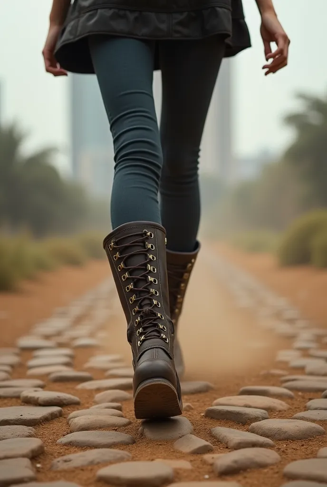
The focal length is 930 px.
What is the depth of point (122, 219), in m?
1.980
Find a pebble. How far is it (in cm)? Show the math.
Pixel: (89, 459)
Endpoints: (52, 464), (128, 452)
Apparent span = sqrt((128 - 52)^2 + (464 - 452)^2) = 77 px
True span: about 14.1 cm
Depth = focal length * true span / apparent span = 930 * 14.1 / 77 = 170.3 cm
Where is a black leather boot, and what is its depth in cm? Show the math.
Pixel: (146, 315)
Endpoints: (133, 221), (160, 416)
Apparent span = sqrt((160 - 133)^2 + (416 - 221)^2) = 197 px
True span: about 40.3 cm
Depth = focal length * true span / apparent span = 930 * 40.3 / 197 = 190.2 cm
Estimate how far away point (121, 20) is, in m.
2.069
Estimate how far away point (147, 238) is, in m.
1.936
